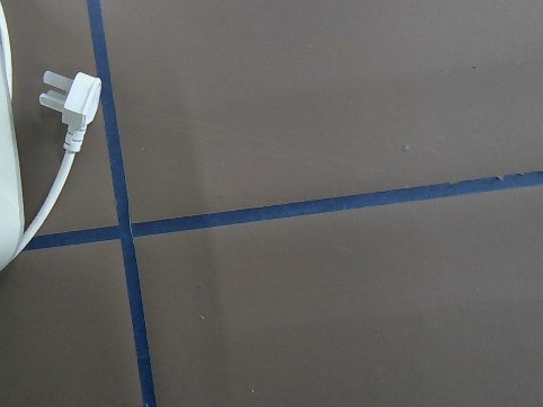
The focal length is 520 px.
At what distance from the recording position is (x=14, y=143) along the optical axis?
1.178 feet

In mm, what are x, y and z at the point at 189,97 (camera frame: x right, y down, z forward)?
(-59, -77, 375)

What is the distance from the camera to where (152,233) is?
1.247 ft

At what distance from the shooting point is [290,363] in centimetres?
38.0

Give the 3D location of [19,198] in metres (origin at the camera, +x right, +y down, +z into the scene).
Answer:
(-0.176, -0.003, 0.359)

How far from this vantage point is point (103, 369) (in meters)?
0.385

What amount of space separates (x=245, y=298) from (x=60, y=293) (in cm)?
13.8

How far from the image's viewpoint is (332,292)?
1.235 ft

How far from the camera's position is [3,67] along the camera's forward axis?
36.2cm

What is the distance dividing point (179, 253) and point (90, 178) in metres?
0.086

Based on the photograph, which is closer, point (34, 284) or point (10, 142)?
point (10, 142)

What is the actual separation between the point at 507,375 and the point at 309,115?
22.8cm

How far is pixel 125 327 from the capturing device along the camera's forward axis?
1.258 feet

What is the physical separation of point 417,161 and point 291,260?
0.112 meters

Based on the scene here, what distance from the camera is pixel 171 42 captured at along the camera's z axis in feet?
1.227

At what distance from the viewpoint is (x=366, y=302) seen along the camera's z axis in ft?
1.233

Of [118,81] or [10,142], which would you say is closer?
[10,142]

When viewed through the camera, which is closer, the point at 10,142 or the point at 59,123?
the point at 10,142

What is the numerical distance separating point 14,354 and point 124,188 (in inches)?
5.97

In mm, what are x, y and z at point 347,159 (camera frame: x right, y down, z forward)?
(53, -31, 372)

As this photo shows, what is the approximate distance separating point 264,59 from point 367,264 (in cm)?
16.3
